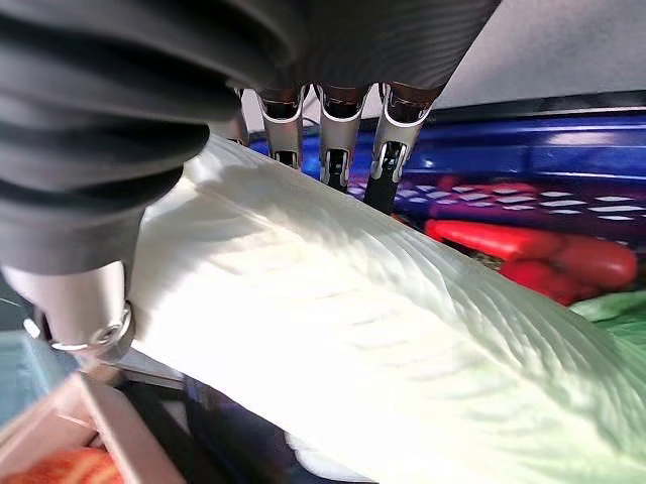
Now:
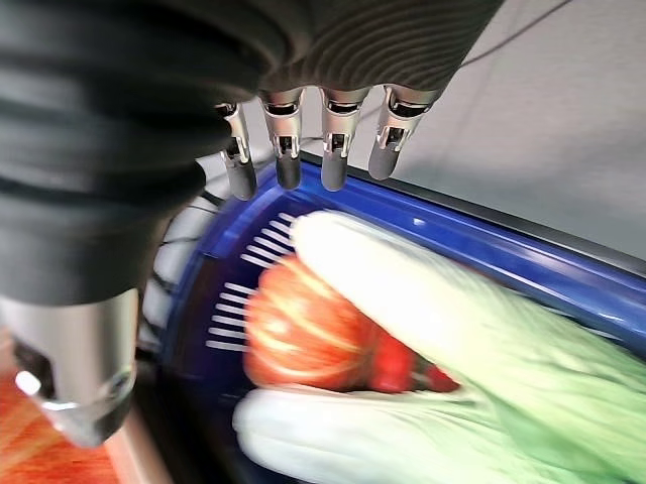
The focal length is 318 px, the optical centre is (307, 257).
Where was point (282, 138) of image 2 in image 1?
on the gripper
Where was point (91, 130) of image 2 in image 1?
on the gripper
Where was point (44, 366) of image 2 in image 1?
on the gripper
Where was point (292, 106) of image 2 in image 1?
on the gripper
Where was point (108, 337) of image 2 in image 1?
on the gripper
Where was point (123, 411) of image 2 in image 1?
on the gripper
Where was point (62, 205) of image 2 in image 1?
on the gripper
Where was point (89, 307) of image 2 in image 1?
on the gripper
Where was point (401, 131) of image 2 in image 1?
on the gripper
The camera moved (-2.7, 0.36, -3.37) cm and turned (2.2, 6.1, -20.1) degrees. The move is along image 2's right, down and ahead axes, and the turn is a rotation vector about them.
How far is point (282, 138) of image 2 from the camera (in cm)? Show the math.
Match in image 1: it moves with the camera, so can't triangulate
Estimated depth ≈ 15.1 cm
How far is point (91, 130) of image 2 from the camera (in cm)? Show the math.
Match in image 1: it moves with the camera, so can't triangulate
Estimated depth ≈ 4.5 cm
